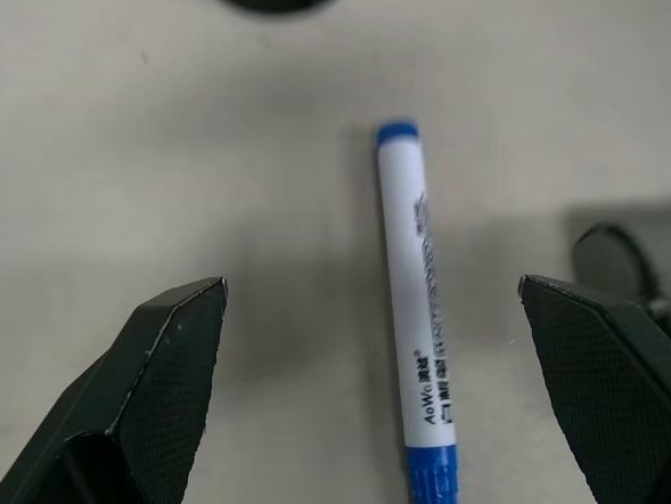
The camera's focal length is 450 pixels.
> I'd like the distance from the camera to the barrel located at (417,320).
4.8 inches.
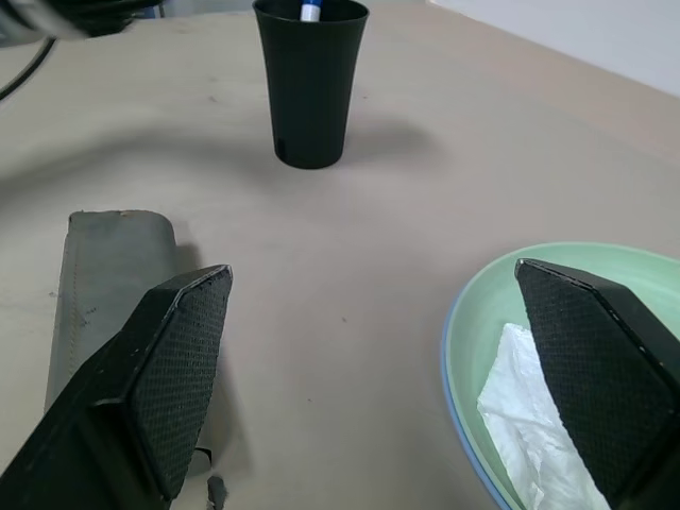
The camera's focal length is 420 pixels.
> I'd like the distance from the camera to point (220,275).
3.8 inches.
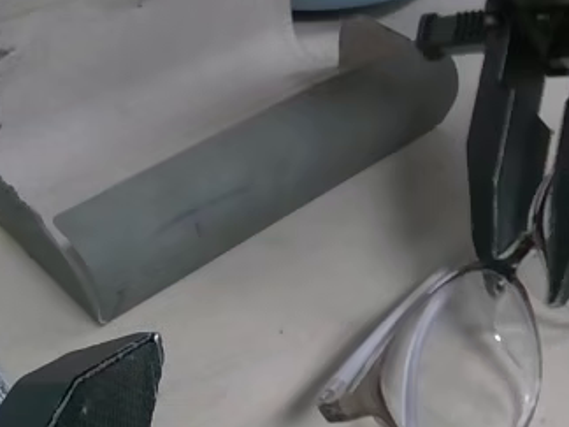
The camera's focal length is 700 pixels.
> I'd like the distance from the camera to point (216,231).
7.7 inches.
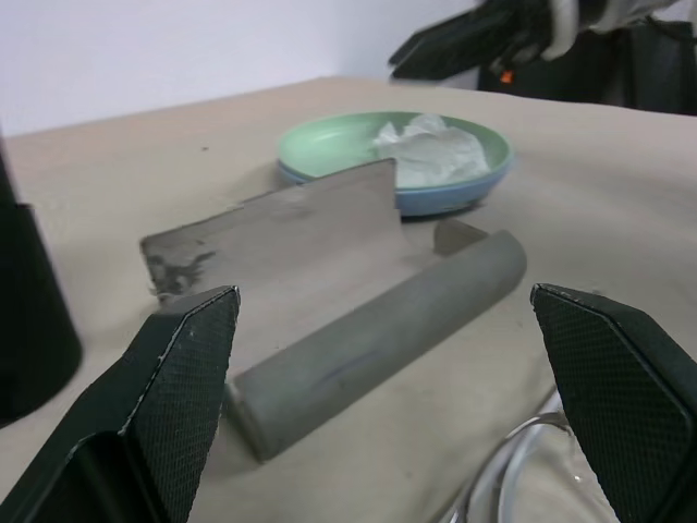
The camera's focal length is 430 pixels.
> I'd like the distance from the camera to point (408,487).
5.7 inches.
